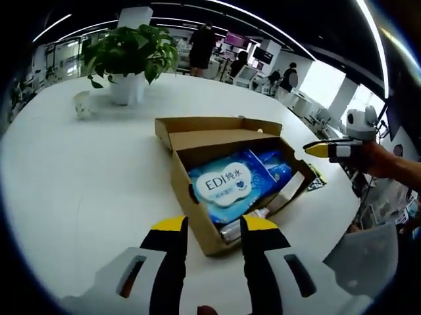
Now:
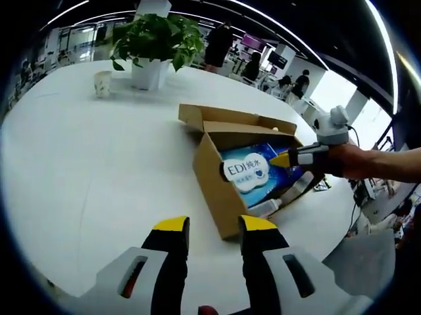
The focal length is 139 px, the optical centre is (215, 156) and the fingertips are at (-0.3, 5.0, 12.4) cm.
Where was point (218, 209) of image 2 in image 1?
[196, 227]
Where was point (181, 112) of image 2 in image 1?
[156, 127]
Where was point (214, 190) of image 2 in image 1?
[190, 210]
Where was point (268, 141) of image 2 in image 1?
[250, 147]
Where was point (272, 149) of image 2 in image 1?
[255, 155]
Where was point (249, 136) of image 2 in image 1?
[226, 146]
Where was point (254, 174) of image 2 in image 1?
[234, 187]
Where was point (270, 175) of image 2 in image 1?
[253, 184]
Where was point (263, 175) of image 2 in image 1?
[245, 186]
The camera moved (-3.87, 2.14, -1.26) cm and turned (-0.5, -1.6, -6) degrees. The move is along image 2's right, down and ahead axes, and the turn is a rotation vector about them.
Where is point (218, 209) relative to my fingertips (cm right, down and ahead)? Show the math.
In image 1: (196, 227)
Lens distortion: too large to triangulate
Estimated depth ≈ 19.7 cm
Right of the camera ≈ 0.5 cm
Down from the camera ≈ 7.8 cm
Offset = (right, down, depth) − fingertips = (0.5, 7.8, 19.7) − (-0.3, 5.0, 12.4) = (0.8, 2.8, 7.3) cm
Is that point where the fingertips would close? no
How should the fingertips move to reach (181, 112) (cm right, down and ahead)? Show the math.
In image 1: (156, 127)
Lens distortion: too large to triangulate
Estimated depth ≈ 30.5 cm
Right of the camera ≈ -8.0 cm
Down from the camera ≈ -10.3 cm
Offset = (right, down, depth) − fingertips = (-8.0, -10.3, 30.5) − (-0.3, 5.0, 12.4) = (-7.7, -15.3, 18.1) cm
Is that point where the fingertips would close? no
